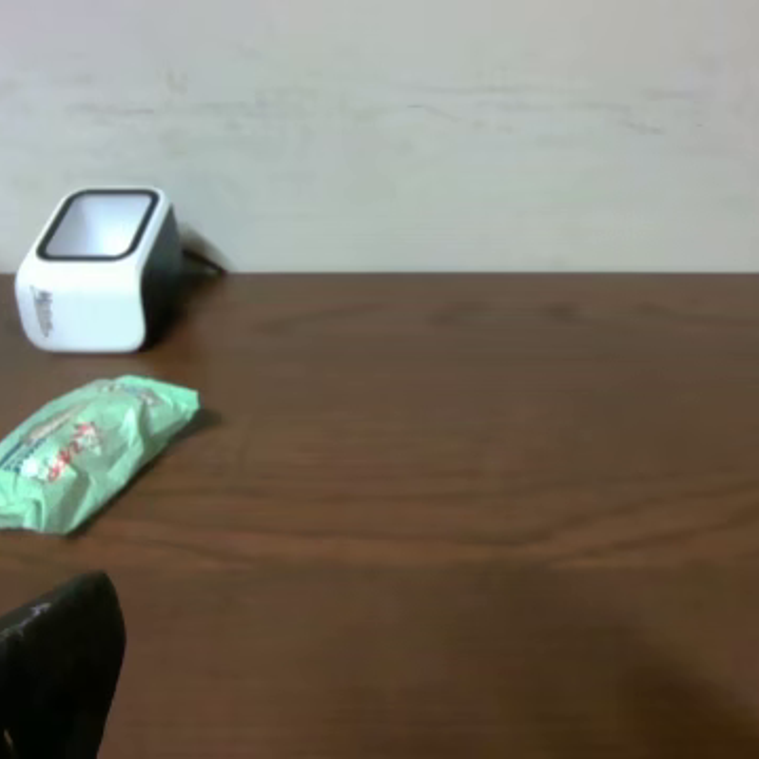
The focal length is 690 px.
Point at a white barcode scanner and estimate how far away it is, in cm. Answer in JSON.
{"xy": [100, 275], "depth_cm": 46.0}
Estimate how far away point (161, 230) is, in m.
0.504
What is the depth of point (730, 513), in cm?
34.6
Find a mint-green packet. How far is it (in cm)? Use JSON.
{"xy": [51, 473], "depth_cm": 32.6}
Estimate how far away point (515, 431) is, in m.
0.406
